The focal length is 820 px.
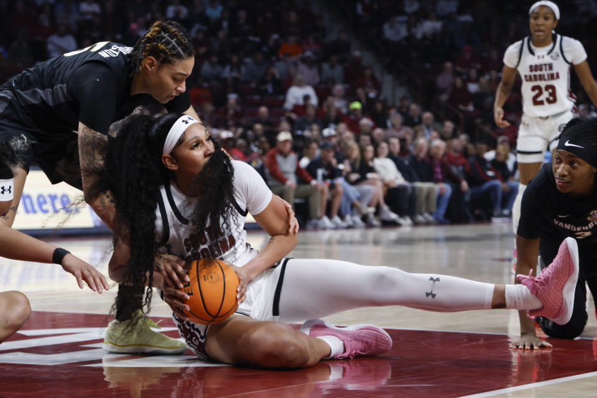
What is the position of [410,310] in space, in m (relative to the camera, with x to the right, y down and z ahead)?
(0.74, 0.73, 5.39)

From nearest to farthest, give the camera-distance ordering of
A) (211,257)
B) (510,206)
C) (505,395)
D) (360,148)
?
(505,395) → (211,257) → (360,148) → (510,206)

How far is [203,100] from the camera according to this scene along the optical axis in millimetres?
15867

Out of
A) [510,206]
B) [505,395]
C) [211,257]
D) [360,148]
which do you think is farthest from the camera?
[510,206]

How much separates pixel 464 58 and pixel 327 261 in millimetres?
18504

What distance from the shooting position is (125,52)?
3857 millimetres

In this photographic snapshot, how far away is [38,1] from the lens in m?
16.7

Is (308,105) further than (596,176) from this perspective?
Yes

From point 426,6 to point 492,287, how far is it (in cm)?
2057

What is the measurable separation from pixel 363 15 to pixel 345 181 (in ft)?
32.9

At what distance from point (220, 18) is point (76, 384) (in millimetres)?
16484

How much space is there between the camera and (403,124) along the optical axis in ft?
59.6

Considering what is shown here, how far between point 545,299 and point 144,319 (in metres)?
1.87

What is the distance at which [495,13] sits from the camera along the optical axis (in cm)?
2423

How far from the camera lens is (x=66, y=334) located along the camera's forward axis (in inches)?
175

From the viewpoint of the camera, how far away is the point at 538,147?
22.8 feet

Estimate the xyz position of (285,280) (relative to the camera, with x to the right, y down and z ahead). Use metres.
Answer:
(-0.06, 0.35, 3.57)

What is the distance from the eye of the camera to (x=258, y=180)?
3531mm

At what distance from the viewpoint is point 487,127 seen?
19.9 meters

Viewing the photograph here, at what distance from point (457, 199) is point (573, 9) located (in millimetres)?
10828

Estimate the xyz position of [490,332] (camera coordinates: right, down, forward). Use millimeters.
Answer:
(1039, 723, 4434)

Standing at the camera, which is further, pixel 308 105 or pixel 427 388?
pixel 308 105
